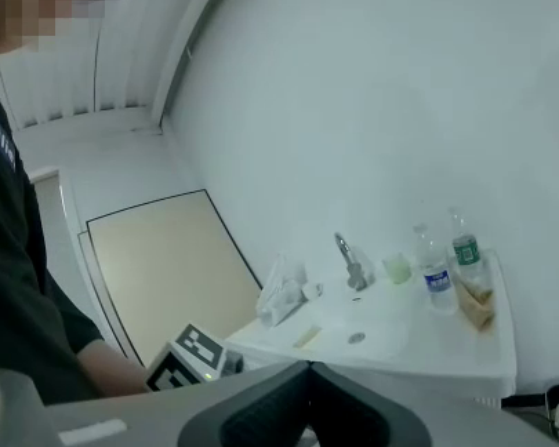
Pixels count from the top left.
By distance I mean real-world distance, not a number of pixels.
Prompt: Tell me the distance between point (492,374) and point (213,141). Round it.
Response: 173 cm

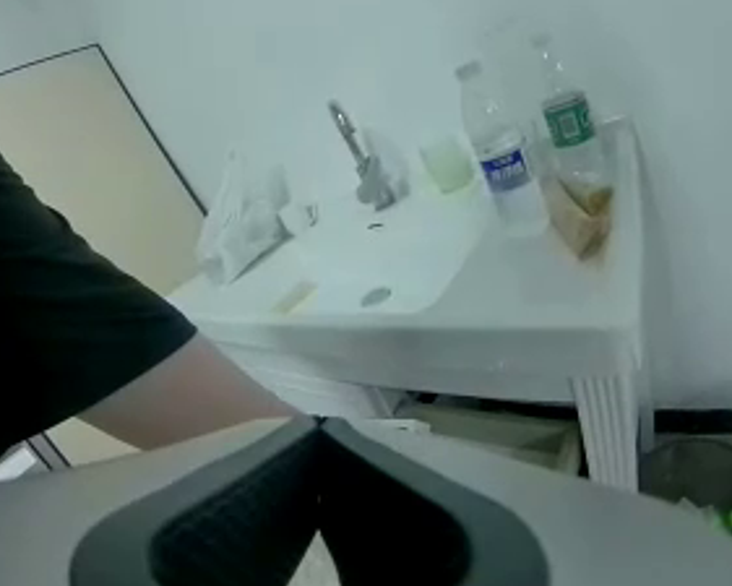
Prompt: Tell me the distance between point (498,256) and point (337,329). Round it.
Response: 22 cm

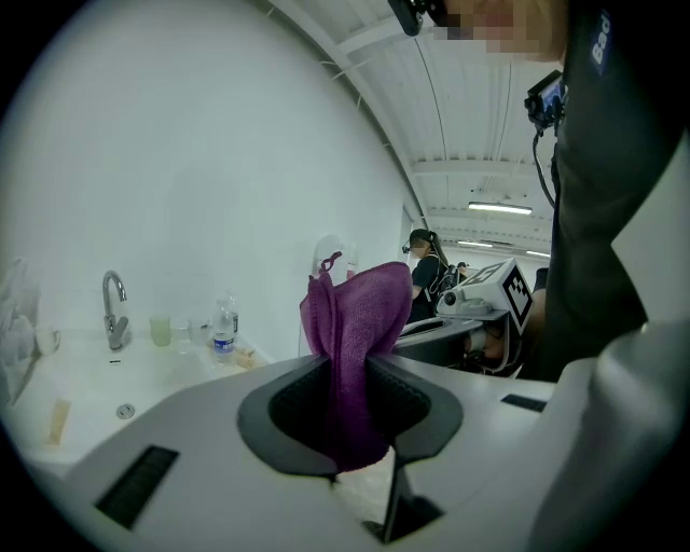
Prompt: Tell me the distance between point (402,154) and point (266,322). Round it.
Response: 253 cm

